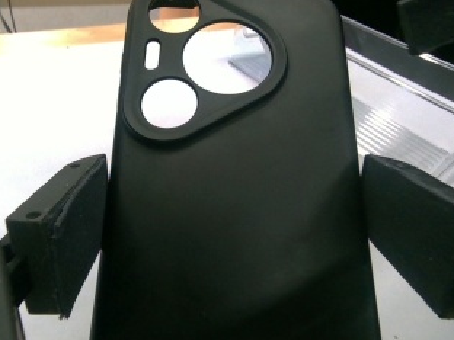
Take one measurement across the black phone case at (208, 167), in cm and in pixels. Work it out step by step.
True span ≈ 6.8 cm
Edge pixels: (112, 167), (357, 167)
Span in pixels = 357 - 112 = 245 px
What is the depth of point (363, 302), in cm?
7.8
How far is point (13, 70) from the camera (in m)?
0.302
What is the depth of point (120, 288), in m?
0.078
